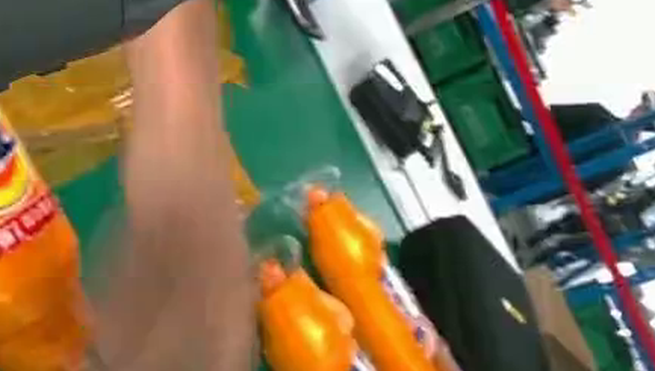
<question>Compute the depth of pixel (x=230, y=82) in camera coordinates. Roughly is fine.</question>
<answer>About 68 centimetres.</answer>
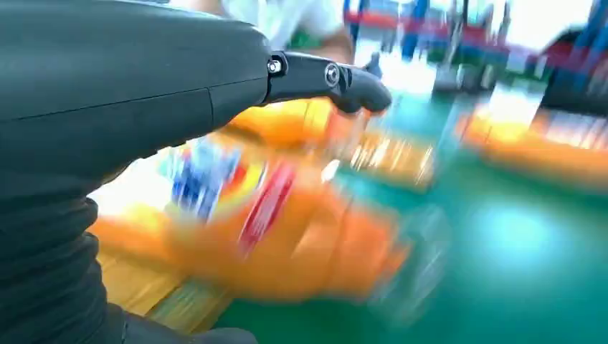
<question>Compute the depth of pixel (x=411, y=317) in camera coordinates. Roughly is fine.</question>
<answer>About 18 centimetres.</answer>
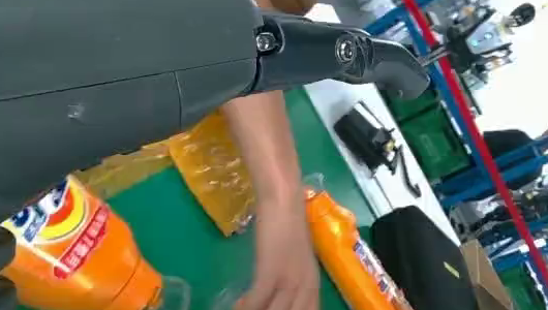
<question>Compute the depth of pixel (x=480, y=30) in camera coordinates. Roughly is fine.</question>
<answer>About 443 centimetres.</answer>
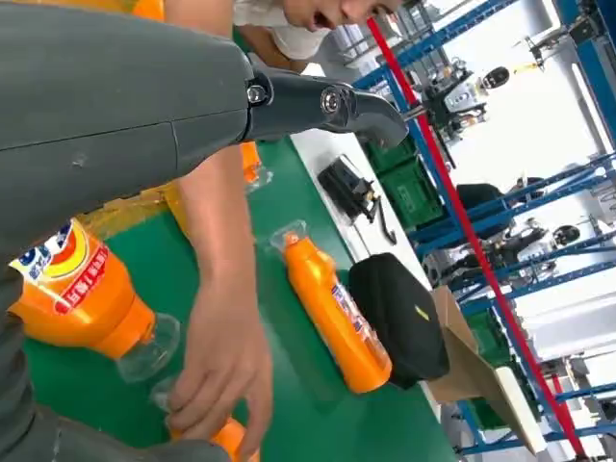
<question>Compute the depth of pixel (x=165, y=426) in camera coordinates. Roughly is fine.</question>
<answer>About 37 centimetres.</answer>
